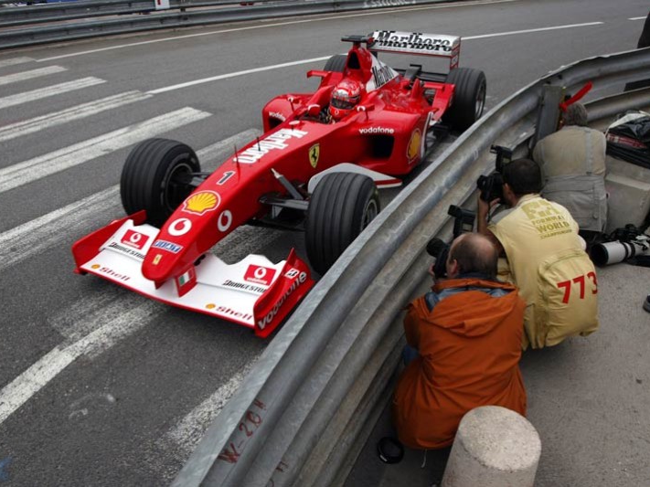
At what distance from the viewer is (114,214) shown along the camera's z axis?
508cm

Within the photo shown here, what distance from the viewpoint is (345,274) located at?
2.51m

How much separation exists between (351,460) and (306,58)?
362 inches

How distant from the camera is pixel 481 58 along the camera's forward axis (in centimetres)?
1103

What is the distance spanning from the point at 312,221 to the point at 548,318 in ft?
5.34

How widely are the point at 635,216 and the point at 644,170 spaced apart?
0.38 m

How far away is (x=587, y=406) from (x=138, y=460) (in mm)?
2375

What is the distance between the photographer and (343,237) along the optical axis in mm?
3795

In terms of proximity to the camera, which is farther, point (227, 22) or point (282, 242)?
point (227, 22)

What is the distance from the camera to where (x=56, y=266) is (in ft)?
14.1

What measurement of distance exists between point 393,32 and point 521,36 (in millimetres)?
7484

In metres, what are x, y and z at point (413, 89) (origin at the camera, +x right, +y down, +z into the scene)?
(0.98, -1.70, 6.14)

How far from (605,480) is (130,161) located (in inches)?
150

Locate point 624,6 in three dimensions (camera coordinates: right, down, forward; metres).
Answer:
(9.75, -7.70, 18.10)

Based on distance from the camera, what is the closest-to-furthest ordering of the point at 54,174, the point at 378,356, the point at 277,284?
the point at 378,356 < the point at 277,284 < the point at 54,174

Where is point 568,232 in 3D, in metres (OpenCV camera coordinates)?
(1.44, -0.07, 3.30)

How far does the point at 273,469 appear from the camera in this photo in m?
1.93

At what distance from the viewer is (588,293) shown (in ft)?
10.2

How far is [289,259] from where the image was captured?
3.68m

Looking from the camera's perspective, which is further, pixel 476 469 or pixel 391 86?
pixel 391 86

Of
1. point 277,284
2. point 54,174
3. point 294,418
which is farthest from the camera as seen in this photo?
point 54,174

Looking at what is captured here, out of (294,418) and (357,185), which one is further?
(357,185)

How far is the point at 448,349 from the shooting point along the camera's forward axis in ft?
8.59
